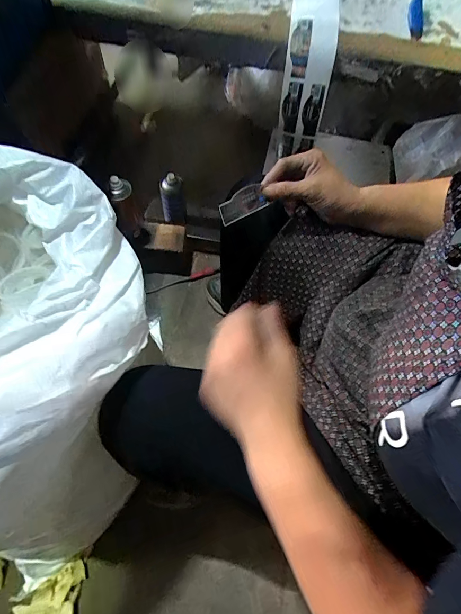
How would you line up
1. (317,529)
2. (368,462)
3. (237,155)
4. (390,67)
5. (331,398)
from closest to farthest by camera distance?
(317,529)
(368,462)
(331,398)
(390,67)
(237,155)

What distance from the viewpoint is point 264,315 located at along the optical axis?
334 mm

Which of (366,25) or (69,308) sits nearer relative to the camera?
(69,308)

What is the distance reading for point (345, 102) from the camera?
1176 mm

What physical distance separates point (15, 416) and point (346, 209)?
0.401 meters

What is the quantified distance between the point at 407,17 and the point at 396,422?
0.611m

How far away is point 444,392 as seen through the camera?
9.12 inches

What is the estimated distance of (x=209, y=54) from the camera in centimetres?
53.5

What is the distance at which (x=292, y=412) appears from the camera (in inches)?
11.16

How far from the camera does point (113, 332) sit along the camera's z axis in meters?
0.354

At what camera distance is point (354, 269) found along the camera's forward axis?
1.506 ft

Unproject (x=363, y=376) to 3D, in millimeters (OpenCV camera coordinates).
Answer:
(141, 74, 377)

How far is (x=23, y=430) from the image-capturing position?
0.266 metres

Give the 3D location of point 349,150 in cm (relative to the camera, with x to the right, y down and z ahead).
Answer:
(38.3, -50.6, 114.8)

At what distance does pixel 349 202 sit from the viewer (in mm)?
431

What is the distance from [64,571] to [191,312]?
579 mm

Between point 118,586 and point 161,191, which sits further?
point 161,191

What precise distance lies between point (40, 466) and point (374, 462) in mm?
315

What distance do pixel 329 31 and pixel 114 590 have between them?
3.354 feet

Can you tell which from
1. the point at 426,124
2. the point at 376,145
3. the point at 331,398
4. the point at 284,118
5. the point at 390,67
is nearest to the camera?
the point at 331,398

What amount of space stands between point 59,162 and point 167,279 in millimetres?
533

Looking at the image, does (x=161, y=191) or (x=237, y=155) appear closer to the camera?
(x=161, y=191)

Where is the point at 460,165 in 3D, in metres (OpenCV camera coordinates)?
(0.470, -0.288, 0.727)
